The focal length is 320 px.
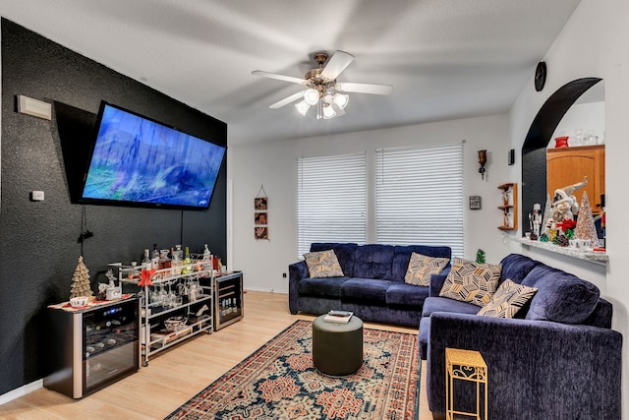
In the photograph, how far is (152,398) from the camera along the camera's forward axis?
2.33 m

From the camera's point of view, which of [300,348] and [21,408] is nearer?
[21,408]

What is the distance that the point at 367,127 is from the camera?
4.94m

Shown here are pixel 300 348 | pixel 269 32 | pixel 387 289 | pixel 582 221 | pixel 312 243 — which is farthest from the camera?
pixel 312 243

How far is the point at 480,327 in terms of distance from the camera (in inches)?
71.3

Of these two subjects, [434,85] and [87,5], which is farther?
[434,85]

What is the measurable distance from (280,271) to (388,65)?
3.91 m

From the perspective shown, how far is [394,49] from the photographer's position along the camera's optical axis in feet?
8.75

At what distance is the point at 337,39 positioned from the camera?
8.20ft

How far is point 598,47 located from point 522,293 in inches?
60.5

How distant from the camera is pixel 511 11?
217 cm

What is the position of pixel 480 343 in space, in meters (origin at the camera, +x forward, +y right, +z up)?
(1.80, 0.94, -0.75)

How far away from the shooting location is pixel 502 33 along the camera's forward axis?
96.3 inches

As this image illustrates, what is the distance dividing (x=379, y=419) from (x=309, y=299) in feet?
7.48

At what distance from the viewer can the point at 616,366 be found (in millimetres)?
1604

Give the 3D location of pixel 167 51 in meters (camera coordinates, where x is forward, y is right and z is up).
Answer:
(2.69, -1.24, 1.34)

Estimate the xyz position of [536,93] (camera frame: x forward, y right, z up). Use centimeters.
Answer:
(303, 210, 110)

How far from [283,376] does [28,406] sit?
179 centimetres

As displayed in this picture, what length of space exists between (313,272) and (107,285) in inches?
98.9

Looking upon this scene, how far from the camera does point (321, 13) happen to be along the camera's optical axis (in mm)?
2176

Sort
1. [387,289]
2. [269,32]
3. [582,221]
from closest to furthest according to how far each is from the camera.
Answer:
[582,221] < [269,32] < [387,289]

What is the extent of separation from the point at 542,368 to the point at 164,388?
2.56 metres

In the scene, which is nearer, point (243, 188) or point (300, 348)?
point (300, 348)
